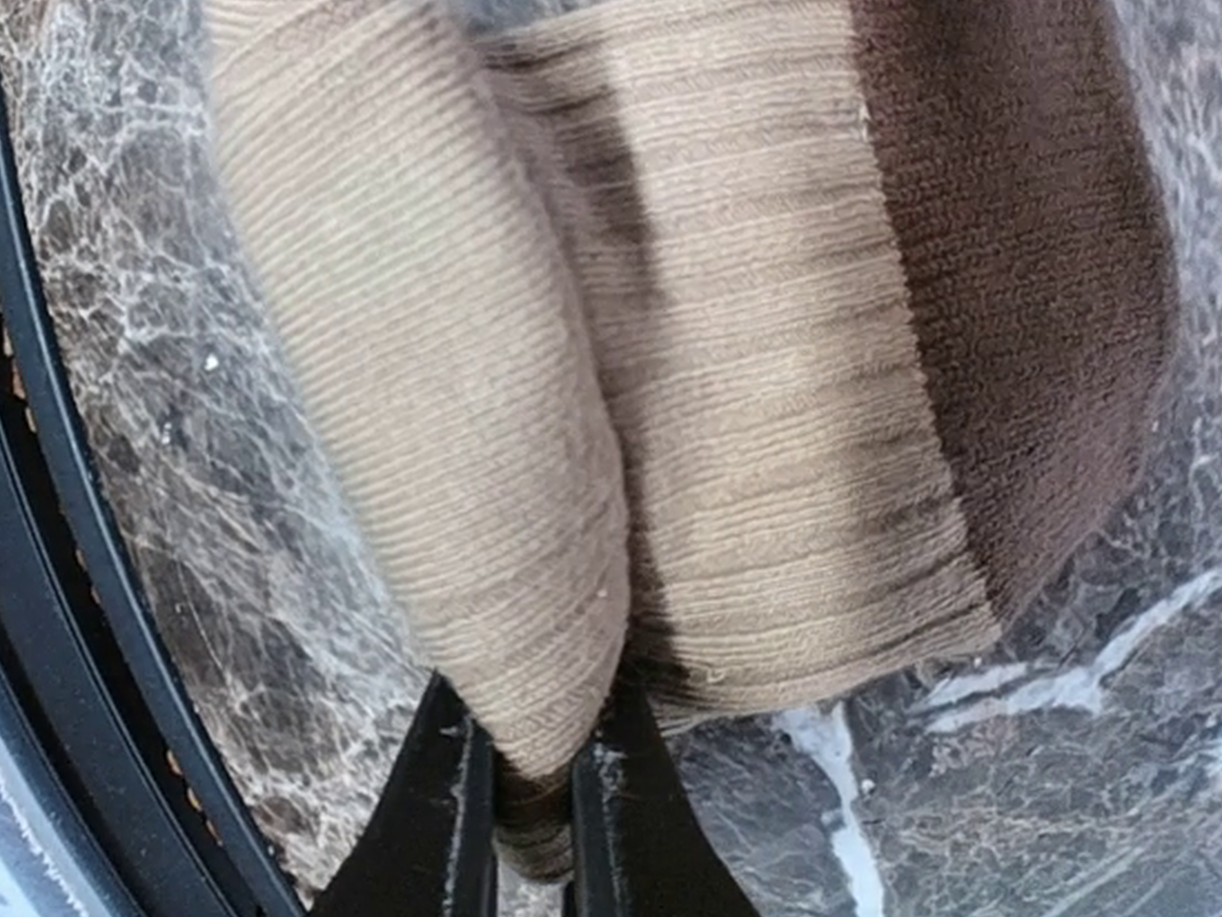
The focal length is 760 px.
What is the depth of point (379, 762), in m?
0.106
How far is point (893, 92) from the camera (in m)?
0.064
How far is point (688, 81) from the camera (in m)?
0.069
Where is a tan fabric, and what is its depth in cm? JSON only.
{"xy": [401, 241], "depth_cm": 5.6}
